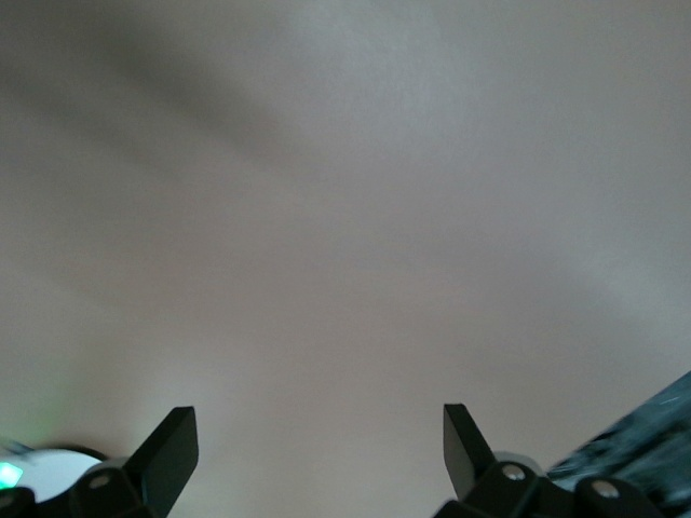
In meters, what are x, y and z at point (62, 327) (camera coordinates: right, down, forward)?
(-0.332, 0.078, 0.480)

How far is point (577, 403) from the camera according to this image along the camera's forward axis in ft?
2.12

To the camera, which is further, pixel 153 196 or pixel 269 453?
pixel 269 453

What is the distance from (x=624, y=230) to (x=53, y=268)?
651 mm

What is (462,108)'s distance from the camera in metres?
0.41

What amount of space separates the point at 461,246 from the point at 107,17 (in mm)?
403

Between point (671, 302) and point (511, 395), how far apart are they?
250mm

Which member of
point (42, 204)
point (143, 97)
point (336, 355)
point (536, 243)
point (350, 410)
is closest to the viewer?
point (143, 97)

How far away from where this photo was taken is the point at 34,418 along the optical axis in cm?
54.4

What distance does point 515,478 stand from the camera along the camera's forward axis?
100 mm

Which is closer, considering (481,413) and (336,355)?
(336,355)

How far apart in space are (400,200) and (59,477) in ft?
1.89

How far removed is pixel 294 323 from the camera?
51.3 centimetres

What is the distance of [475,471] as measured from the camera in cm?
11.2

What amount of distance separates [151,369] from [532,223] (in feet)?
1.63

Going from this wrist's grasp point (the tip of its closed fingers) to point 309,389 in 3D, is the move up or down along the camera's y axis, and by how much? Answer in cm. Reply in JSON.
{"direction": "down", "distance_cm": 11.6}

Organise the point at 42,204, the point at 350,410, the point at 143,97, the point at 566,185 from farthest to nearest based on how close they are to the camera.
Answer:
the point at 350,410
the point at 566,185
the point at 42,204
the point at 143,97

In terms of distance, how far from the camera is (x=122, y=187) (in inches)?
16.08

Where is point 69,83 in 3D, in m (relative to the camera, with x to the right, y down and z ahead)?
(-0.242, -0.154, 0.360)

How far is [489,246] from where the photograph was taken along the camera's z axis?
19.23 inches

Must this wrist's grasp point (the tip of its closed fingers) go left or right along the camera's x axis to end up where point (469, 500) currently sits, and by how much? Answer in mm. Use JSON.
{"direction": "right", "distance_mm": 38}

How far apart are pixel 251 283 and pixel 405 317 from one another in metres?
0.20

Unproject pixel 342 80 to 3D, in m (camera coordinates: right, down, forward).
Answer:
(-0.005, -0.166, 0.383)

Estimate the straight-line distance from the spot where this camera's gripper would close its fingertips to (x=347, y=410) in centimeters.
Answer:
46.3

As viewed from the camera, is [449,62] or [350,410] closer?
[449,62]

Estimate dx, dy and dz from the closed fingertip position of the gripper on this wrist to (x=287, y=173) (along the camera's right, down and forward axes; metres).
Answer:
(-0.050, -0.148, 0.257)

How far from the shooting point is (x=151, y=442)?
0.12 metres
